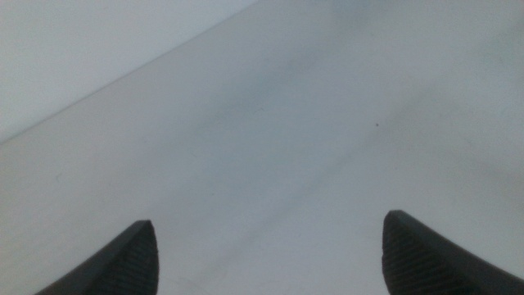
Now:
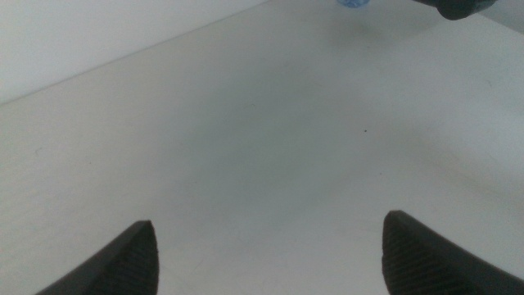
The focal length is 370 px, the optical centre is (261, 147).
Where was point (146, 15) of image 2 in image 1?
[153, 29]
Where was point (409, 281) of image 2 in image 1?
on the gripper
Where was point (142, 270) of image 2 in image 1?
on the gripper
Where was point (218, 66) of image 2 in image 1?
[228, 72]
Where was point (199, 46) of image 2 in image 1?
[207, 53]
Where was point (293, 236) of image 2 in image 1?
[318, 241]
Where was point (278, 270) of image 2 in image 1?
[306, 277]
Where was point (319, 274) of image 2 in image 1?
[347, 279]
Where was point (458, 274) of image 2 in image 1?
on the gripper
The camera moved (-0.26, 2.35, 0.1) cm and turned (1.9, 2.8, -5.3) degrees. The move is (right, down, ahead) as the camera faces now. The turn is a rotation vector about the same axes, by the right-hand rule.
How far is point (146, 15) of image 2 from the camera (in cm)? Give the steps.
Match in image 1: (153, 29)
Lens distortion: small
Without the rotation = (153, 29) rotated by (-1.9, -2.8, 5.3) degrees = (145, 30)
Shift in y = 30 - 15 = 15 px
Pixels from centre = 30 - 147 = -117 px
Depth = (focal length · move down - pixels from centre · move ahead) / shift = (370 · 2.35 - (-117) · 0.1) / 15 = (869.5 - (-11.7)) / 15 = 881.2 / 15 = 58.7 cm
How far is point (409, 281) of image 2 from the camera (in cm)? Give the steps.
Match in image 1: it moves with the camera, so can't triangulate
Depth by eye ≈ 10.1 cm
